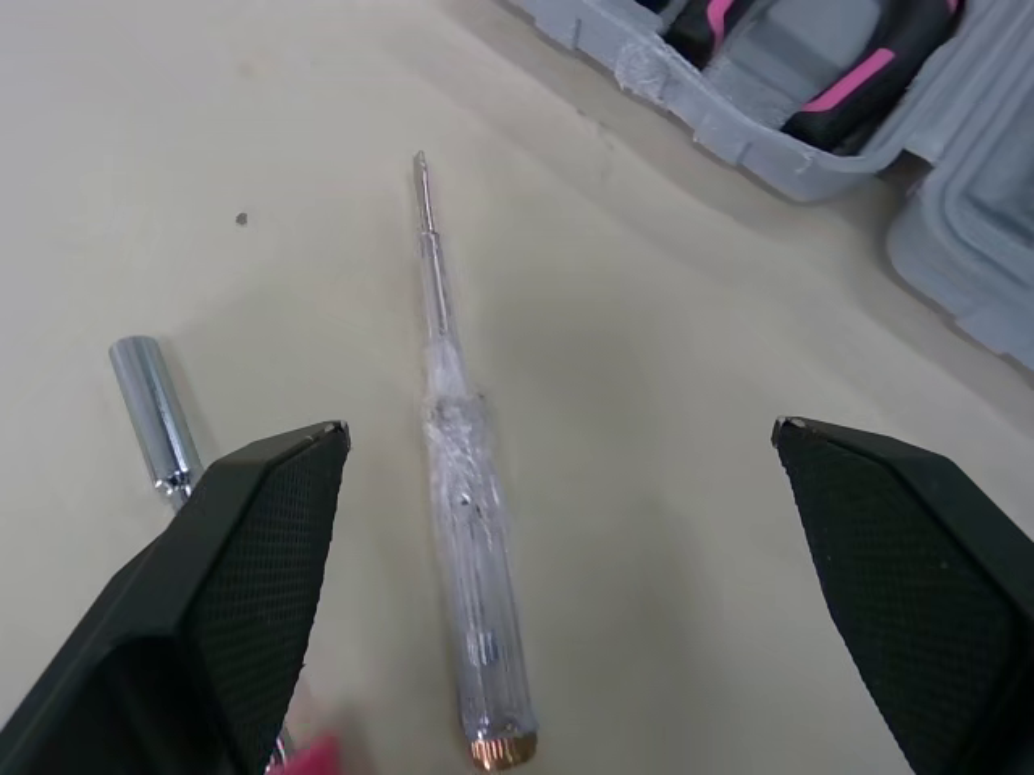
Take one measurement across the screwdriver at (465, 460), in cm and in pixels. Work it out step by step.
True span ≈ 1.4 cm
Opposite edges: (429, 466), (495, 456)
Apparent span = √((495 − 429)² + (466 − 456)²) = 67 px
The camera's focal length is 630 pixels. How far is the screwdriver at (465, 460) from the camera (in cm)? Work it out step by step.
Depth = focal length × true span / apparent span = 630 × 1.4 / 67 = 13.2 cm
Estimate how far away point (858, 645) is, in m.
0.08
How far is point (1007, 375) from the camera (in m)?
0.14
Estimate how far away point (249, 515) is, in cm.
6.7
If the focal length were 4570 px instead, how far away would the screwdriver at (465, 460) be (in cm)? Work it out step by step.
Depth = focal length × true span / apparent span = 4570 × 1.4 / 67 = 95.5 cm
